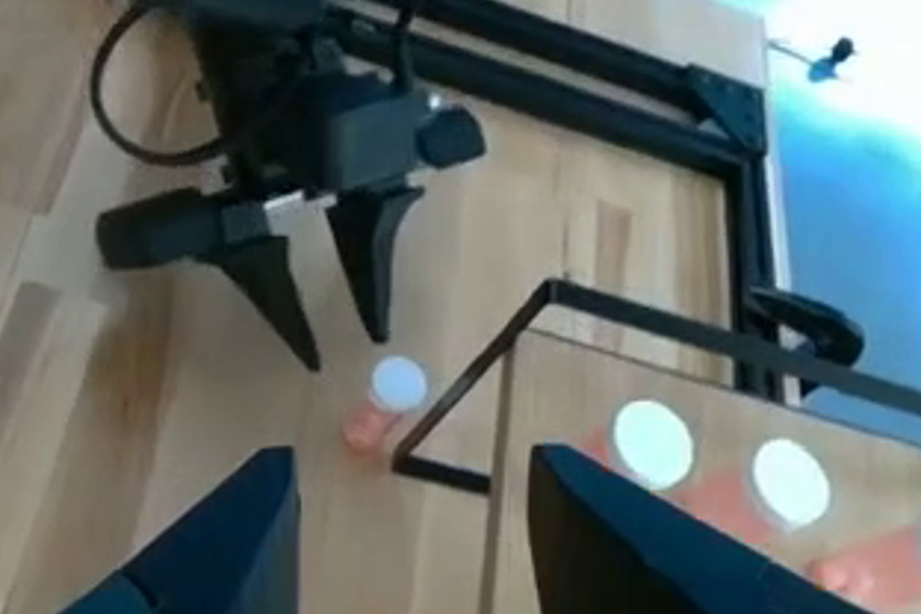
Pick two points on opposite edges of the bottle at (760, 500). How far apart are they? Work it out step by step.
True span ≈ 2.2 cm
Edges: (741, 470), (781, 532)
Span in pixels = √((781 − 741)² + (532 − 470)²) = 74 px
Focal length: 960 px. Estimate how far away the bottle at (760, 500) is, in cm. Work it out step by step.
Distance from the camera = focal length × true span / span in pixels = 960 × 2.2 / 74 = 28.5 cm
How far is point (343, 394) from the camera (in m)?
0.503
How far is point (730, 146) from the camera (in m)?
0.648
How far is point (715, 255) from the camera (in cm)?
62.7
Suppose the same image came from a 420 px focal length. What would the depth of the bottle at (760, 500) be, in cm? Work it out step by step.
Distance from the camera = focal length × true span / span in pixels = 420 × 2.2 / 74 = 12.5 cm
